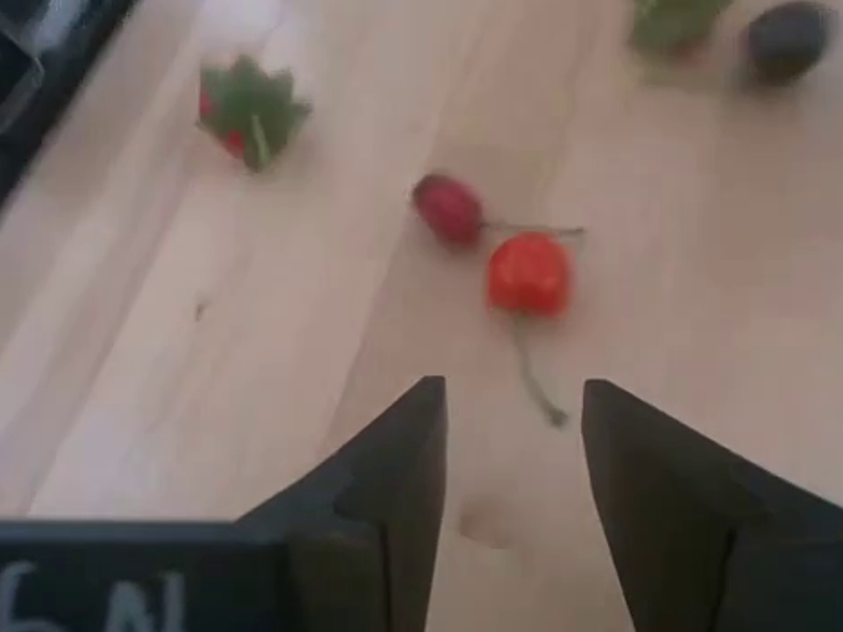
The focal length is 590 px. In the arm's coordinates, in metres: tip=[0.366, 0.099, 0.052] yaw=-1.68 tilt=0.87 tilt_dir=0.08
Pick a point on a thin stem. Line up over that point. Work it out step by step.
Thin stem: at (555, 414)
Spot straight below the gripper: (539, 488)
Error right in the picture ~ 0.006 m
Error up in the picture ~ 0.020 m
Picture right, in the arm's axes = (cos(yaw), sin(yaw)) = (cos(-1.68), sin(-1.68)) = (-0.109, -0.994)
Picture up, in the arm's axes = (-sin(yaw), cos(yaw)) = (0.994, -0.109)
Move = error right * picture right + error up * picture up = 0.006 * (-0.109, -0.994) + 0.020 * (0.994, -0.109) = (0.019, -0.008) m
Goal = tip + move = (0.366, 0.099) + (0.019, -0.008) = (0.385, 0.091) m
Length of the move = sqrt(0.019**2 + (-0.008)**2) = 0.021 m
Lined up before moving (within 0.02 m)? 0.021 >= 0.02, so no
